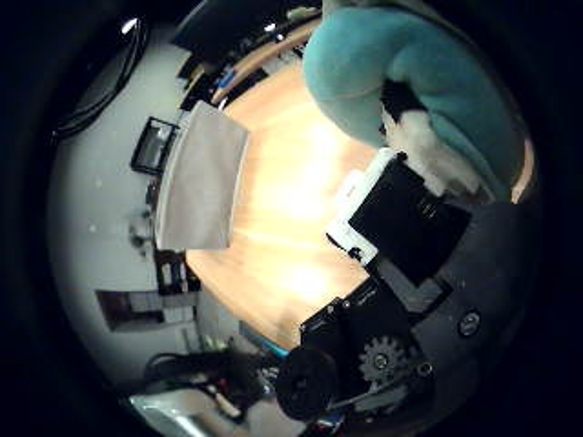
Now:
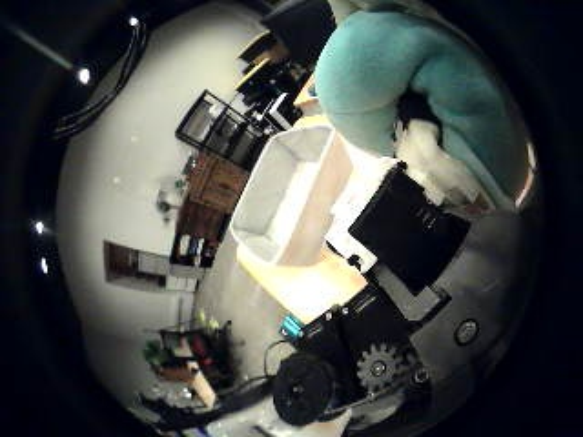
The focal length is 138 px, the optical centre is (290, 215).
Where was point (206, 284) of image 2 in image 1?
[202, 309]
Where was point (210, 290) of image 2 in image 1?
[207, 313]
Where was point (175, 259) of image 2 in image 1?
[164, 290]
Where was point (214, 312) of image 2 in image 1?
[217, 334]
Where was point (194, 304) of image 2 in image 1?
[198, 333]
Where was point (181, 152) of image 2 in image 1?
[140, 182]
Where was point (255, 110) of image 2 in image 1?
hidden
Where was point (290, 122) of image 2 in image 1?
hidden
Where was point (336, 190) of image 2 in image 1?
[221, 157]
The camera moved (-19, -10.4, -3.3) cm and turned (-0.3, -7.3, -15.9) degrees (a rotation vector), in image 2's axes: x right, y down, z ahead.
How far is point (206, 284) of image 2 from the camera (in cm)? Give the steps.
Match in image 1: (202, 309)
Lens distortion: too large to triangulate
Depth by eye ~ 234.2 cm
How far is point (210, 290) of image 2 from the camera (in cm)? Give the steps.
Match in image 1: (207, 313)
Lens distortion: too large to triangulate
Depth by eye ~ 219.1 cm
